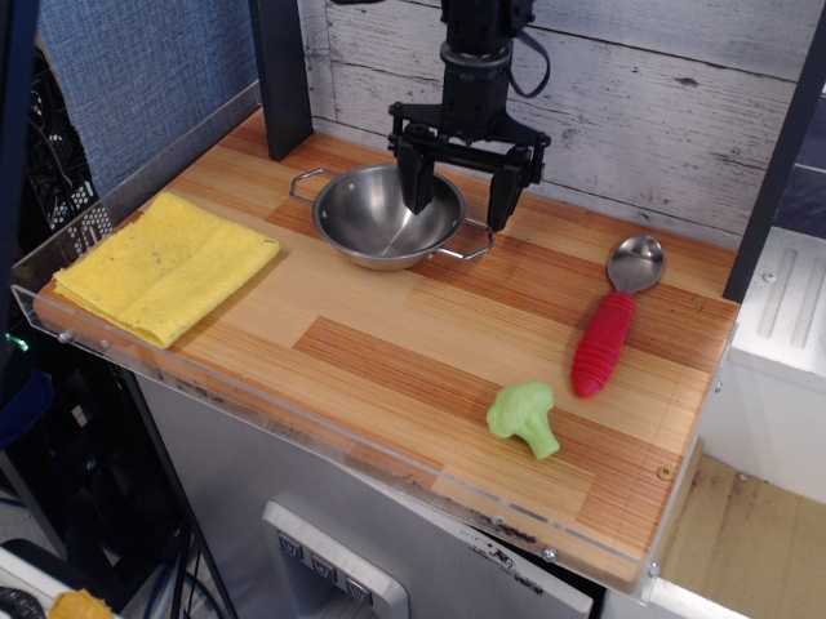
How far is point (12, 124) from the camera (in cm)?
16.0
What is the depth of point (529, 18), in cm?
44.9
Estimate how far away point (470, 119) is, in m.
0.462
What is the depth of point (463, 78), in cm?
44.7
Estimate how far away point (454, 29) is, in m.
0.432
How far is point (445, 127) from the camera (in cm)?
47.1
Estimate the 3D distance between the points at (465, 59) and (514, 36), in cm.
2.9
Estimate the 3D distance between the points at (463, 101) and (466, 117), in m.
0.010
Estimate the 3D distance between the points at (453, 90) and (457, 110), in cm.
1.2
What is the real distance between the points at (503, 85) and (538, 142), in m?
0.045
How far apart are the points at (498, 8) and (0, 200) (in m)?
0.318
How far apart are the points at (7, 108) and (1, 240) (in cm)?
2.7
